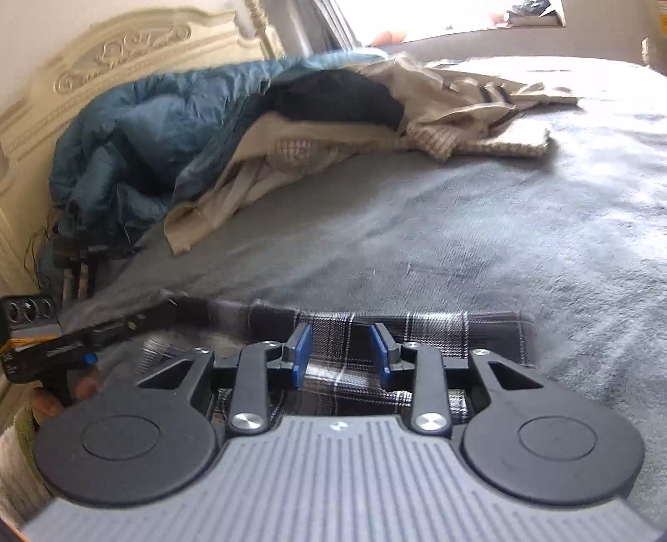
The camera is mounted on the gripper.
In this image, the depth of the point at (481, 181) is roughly 34 cm.
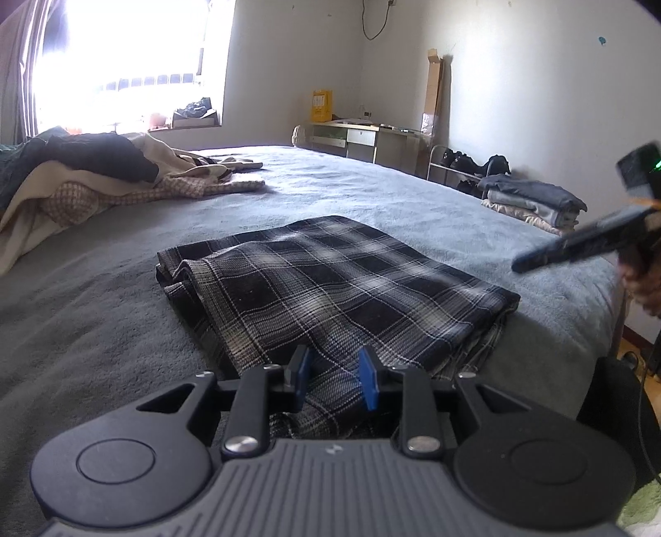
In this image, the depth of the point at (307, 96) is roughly 216 cm.
